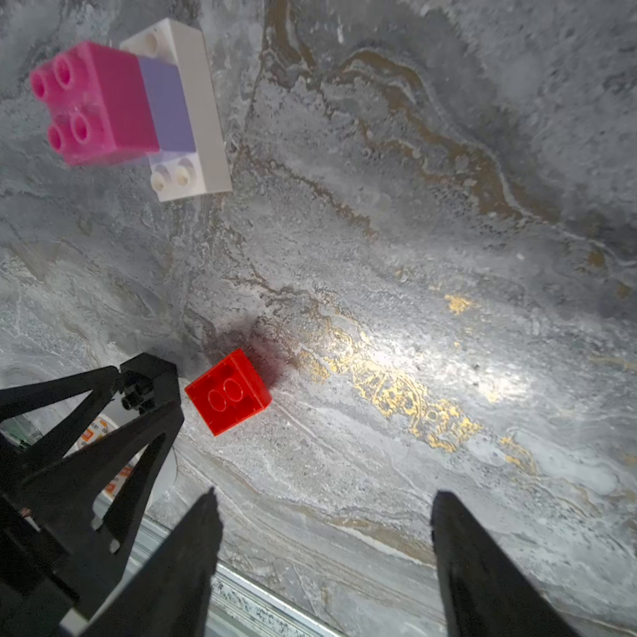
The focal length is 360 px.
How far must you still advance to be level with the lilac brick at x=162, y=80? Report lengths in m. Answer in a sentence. The lilac brick at x=162, y=80 lies ahead of the gripper tips, along the gripper axis, by 0.101 metres.
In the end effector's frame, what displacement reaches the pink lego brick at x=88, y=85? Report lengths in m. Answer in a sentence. I can touch the pink lego brick at x=88, y=85 with my fingertips by moving 0.082 metres to the left, 0.098 metres up and 0.075 metres forward.
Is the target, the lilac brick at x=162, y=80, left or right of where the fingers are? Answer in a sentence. Relative to the end effector, the lilac brick at x=162, y=80 falls on the left.
